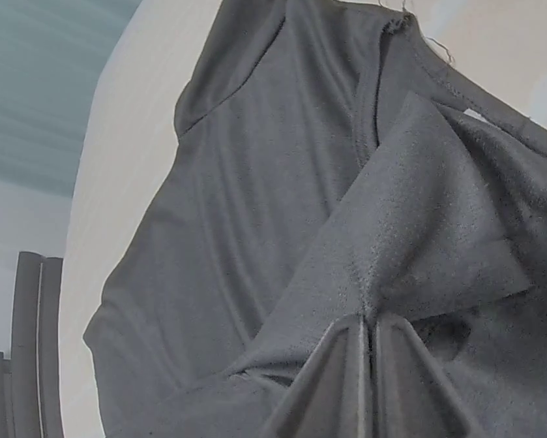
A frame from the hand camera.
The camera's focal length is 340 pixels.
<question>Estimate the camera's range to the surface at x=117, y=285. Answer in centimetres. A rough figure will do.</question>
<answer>44 cm</answer>
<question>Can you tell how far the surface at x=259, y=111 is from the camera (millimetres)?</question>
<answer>250 mm</answer>
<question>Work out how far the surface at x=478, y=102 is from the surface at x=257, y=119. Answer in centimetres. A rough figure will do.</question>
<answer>17 cm</answer>
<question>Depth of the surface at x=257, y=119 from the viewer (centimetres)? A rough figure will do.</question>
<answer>25 cm</answer>
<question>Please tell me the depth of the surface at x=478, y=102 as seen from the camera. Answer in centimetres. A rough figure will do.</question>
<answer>12 cm</answer>
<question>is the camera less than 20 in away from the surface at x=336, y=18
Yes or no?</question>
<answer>Yes</answer>
